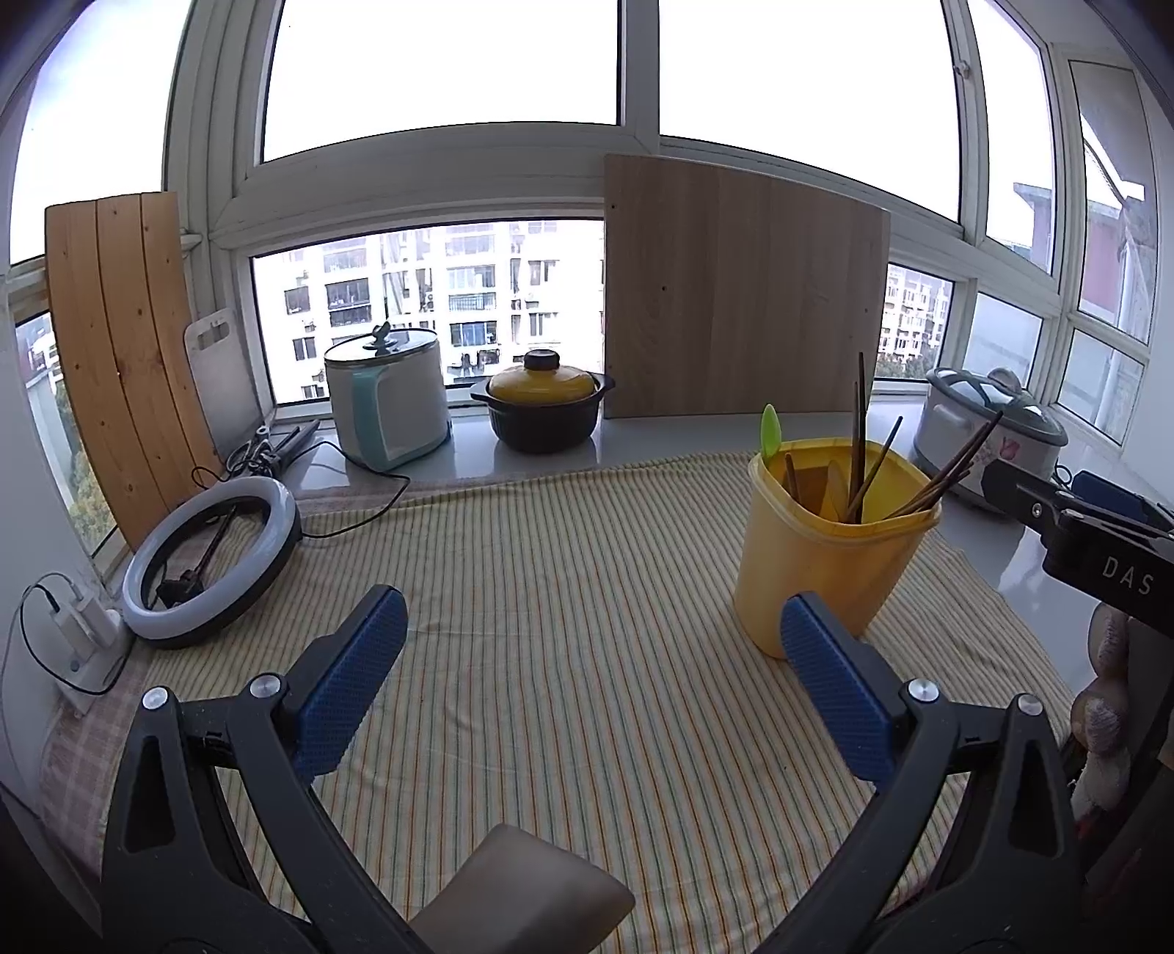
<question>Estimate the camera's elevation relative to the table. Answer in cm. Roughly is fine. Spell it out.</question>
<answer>twenty-eight centimetres</answer>
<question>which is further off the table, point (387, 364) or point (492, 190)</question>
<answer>point (492, 190)</answer>
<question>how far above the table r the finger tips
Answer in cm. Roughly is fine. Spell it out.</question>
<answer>nineteen centimetres</answer>
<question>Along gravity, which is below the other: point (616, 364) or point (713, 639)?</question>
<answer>point (713, 639)</answer>
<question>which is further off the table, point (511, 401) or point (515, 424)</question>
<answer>point (511, 401)</answer>
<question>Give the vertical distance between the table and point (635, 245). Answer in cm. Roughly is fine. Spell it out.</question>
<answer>twenty-seven centimetres</answer>
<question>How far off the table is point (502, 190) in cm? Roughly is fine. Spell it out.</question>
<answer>thirty-five centimetres</answer>
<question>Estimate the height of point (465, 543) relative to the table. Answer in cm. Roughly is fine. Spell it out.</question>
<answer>zero centimetres</answer>
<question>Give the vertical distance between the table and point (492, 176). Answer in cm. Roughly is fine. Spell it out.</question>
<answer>thirty-seven centimetres</answer>
